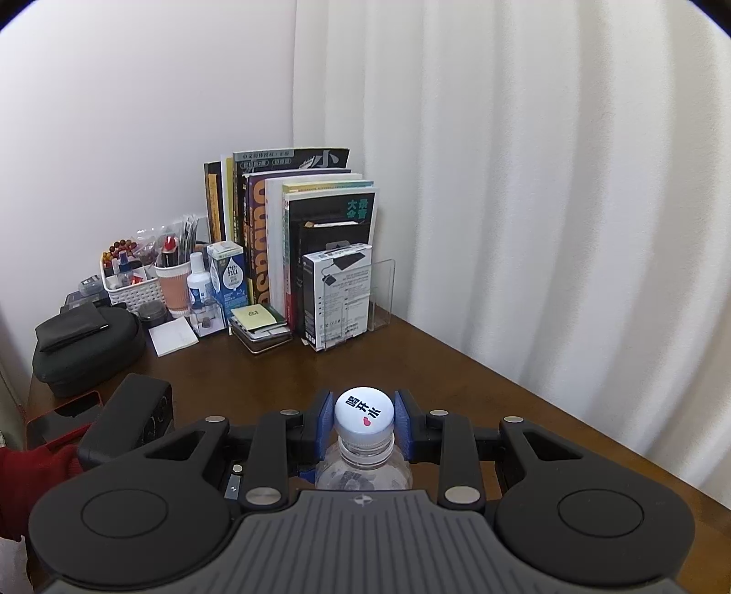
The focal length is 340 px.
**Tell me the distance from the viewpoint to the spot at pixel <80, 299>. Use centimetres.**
53.7cm from the camera.

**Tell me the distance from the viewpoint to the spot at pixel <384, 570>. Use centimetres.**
3.9cm or so.

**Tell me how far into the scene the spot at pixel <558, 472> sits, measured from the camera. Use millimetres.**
That's 59mm.

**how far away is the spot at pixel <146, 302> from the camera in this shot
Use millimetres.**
The camera is 585mm from the spot at pixel <146, 302>.

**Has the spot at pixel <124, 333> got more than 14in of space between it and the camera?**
Yes

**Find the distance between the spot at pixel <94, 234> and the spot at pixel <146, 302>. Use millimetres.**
roughly 227mm

